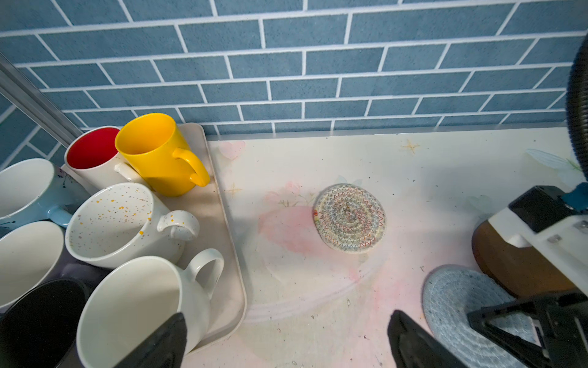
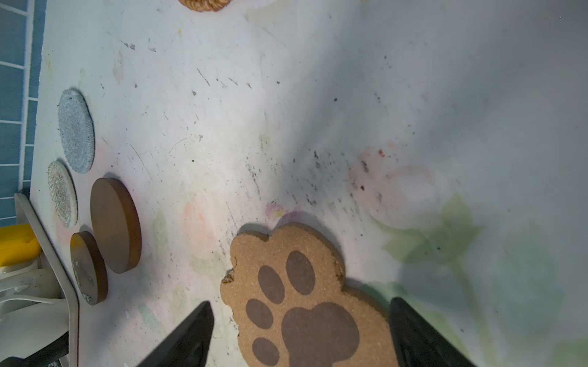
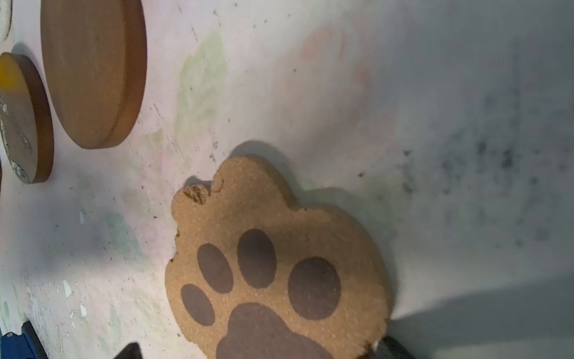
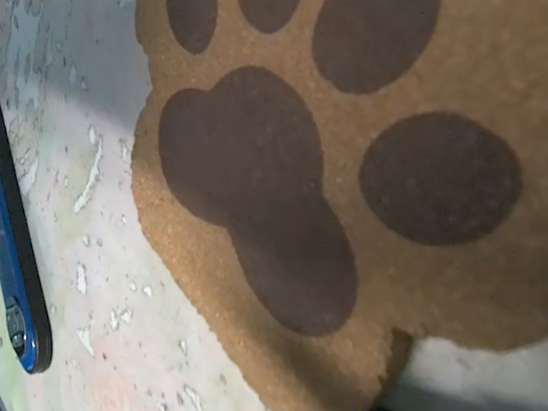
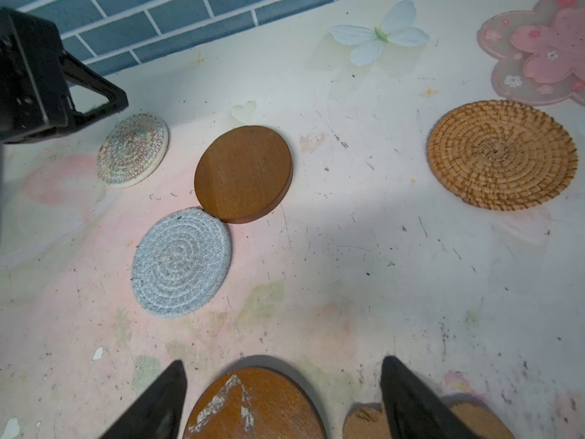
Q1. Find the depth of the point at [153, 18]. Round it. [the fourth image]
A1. 13 cm

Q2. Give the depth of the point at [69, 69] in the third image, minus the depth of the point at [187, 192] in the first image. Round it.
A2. -17 cm

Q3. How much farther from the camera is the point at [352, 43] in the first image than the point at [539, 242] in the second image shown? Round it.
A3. 24 cm

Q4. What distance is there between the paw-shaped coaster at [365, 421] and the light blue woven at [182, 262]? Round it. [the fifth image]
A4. 20 cm

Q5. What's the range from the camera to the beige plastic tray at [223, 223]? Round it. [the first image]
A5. 31 cm

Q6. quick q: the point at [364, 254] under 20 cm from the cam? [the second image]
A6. Yep

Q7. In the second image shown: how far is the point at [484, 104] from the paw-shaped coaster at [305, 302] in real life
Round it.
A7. 12 cm

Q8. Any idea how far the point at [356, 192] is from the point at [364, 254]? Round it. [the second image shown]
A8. 3 cm

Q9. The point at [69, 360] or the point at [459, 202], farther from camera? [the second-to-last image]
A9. The point at [69, 360]

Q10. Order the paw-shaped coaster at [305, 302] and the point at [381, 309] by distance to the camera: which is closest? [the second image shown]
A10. The point at [381, 309]

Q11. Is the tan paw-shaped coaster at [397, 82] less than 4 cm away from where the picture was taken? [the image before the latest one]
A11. Nope

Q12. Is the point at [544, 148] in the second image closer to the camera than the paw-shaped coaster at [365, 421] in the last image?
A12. Yep

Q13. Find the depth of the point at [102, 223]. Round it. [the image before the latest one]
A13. 18 cm

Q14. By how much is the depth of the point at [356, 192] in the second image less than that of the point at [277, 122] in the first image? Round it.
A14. 32 cm

